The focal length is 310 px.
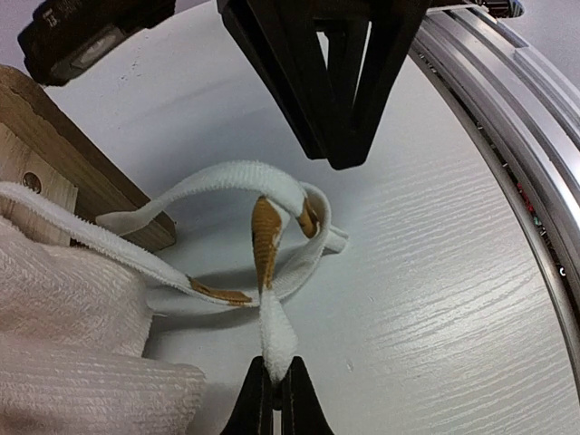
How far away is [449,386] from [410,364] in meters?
0.02

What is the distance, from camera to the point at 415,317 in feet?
0.43

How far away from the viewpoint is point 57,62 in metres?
0.07

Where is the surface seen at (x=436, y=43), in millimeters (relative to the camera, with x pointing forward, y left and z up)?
(212, -131, 144)

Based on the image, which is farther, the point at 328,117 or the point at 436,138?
the point at 436,138

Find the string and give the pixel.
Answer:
(276, 329)

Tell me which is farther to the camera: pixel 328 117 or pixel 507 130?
pixel 507 130

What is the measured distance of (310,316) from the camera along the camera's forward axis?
14.4 centimetres

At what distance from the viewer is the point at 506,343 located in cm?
11.1

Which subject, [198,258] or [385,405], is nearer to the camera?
[385,405]

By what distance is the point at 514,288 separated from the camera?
0.12 metres

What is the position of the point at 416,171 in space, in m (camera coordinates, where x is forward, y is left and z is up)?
(0.167, -0.078, 0.024)

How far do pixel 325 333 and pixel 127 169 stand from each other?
0.660 ft

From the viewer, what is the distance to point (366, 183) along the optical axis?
0.17 metres

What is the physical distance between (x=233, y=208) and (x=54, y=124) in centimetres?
11.3

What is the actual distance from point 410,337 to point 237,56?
279mm

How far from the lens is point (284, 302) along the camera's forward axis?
5.94 inches

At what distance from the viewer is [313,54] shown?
0.286ft
